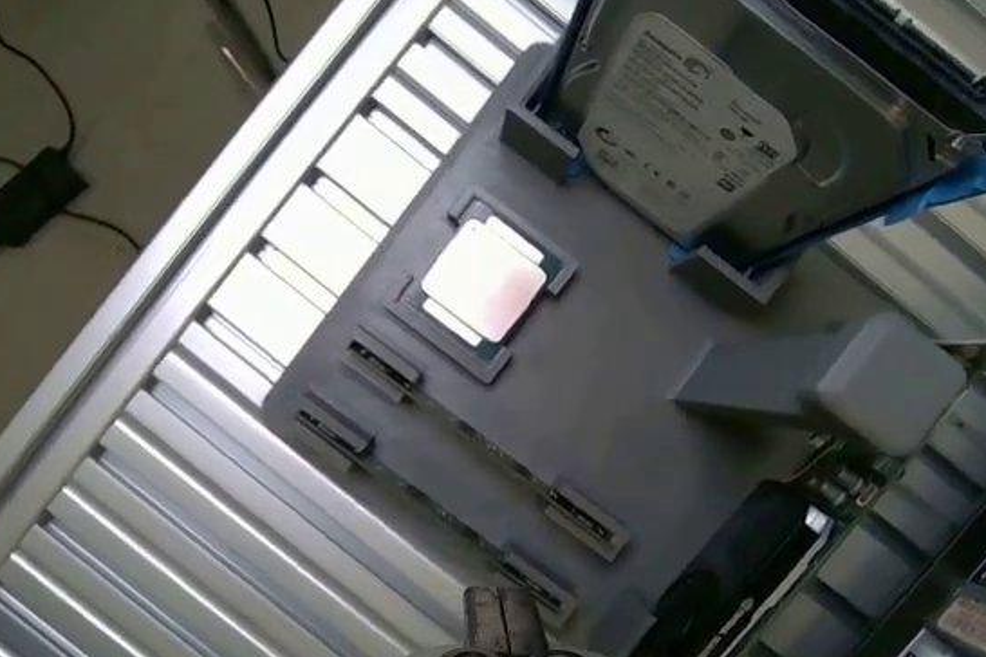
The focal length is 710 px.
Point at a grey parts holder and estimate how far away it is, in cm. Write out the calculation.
Pixel: (537, 452)
Edges: (436, 558), (669, 248)
Size in the image = √((669 - 436)² + (558 - 248)²) = 388 px
Real size ≈ 17.2 cm
Distance from the camera = focal length × real size / size in the image = 710 × 17.2 / 388 = 31.5 cm
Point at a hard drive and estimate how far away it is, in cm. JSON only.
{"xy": [757, 105], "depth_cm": 19.2}
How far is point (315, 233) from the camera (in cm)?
32.0
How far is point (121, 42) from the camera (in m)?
1.17
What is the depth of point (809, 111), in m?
0.18
